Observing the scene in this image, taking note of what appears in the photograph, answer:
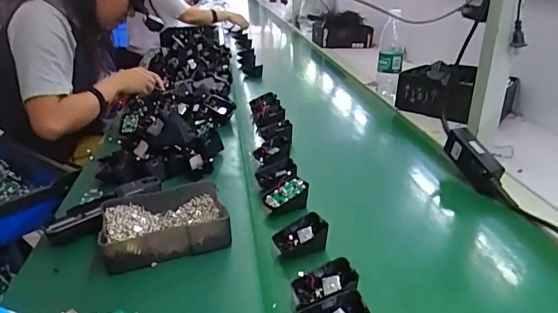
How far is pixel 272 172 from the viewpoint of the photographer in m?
0.747

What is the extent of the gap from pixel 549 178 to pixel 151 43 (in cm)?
167.3

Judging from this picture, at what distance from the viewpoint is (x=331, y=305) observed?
0.461m

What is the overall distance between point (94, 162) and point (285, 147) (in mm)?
345

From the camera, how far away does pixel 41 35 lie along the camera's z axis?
37.44 inches

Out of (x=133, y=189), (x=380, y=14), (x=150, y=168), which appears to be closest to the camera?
(x=133, y=189)

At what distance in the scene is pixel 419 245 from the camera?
3.574 ft

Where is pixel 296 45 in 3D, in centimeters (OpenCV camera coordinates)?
(9.8, -61.8, 248.8)

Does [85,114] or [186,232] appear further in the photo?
[85,114]

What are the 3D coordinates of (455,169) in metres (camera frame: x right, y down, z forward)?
(0.305, 0.022, 0.768)

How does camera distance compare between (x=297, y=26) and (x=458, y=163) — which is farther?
(x=297, y=26)

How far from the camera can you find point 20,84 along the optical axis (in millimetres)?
966

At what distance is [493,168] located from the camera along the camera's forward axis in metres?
0.697

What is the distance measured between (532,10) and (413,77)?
0.322 m

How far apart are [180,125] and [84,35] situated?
489 millimetres

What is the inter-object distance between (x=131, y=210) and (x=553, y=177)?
0.694m

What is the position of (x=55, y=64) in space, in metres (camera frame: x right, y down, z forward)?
(-0.488, -0.201, 0.972)

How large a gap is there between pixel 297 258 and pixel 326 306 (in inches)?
4.60

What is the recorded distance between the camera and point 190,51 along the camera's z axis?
4.474 feet

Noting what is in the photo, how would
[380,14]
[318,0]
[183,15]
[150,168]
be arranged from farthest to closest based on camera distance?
1. [318,0]
2. [183,15]
3. [380,14]
4. [150,168]

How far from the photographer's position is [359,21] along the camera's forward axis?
1910 millimetres

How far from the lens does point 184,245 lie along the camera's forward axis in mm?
559

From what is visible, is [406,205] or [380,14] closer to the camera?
[406,205]
